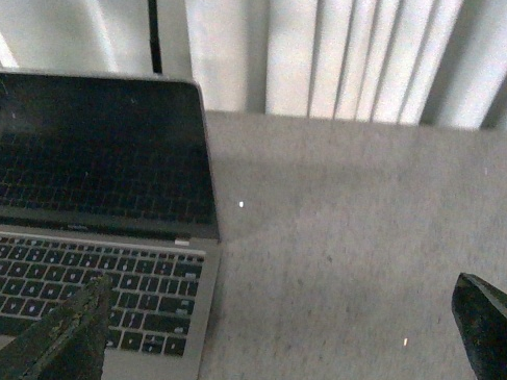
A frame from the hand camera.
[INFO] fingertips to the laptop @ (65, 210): 36.4 centimeters
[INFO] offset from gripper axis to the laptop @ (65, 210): left: 18.6 centimeters; down: 15.2 centimeters
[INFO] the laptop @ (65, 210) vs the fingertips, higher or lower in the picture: higher
